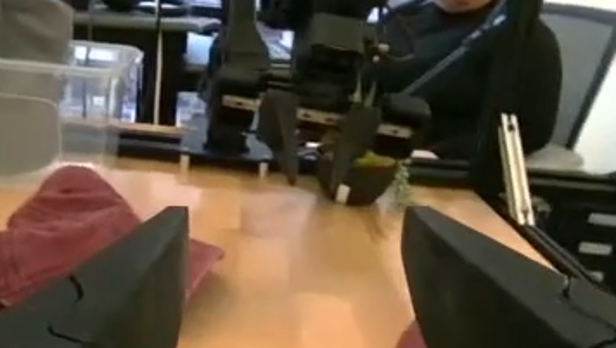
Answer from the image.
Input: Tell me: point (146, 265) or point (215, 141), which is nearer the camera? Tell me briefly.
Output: Point (146, 265) is the nearer one.
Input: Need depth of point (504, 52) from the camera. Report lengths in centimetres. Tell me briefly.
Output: The depth is 74.4 centimetres.
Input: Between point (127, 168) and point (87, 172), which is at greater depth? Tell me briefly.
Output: The more distant is point (127, 168).
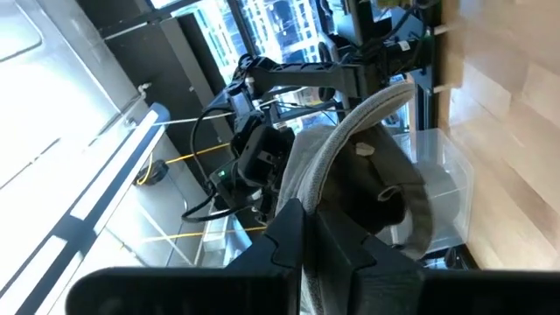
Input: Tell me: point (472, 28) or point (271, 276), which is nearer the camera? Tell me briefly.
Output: Point (271, 276) is the nearer one.
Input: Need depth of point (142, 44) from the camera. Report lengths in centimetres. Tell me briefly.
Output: The depth is 312.1 centimetres.
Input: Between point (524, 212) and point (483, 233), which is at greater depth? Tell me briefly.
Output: The more distant is point (483, 233).
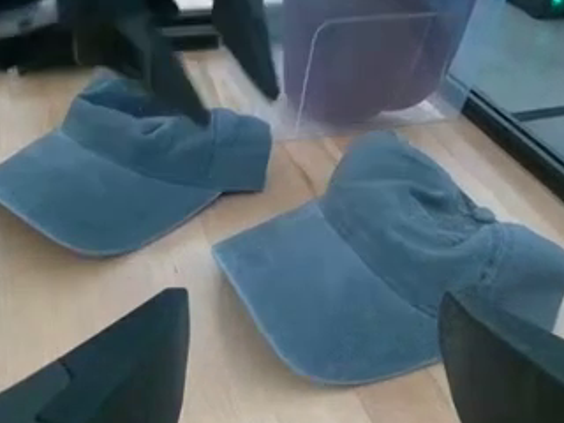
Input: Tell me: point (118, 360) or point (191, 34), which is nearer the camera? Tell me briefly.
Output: Point (118, 360) is the nearer one.
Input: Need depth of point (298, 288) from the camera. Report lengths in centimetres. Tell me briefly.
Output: The depth is 32.4 centimetres.
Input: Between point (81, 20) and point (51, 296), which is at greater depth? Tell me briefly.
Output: The more distant is point (51, 296).
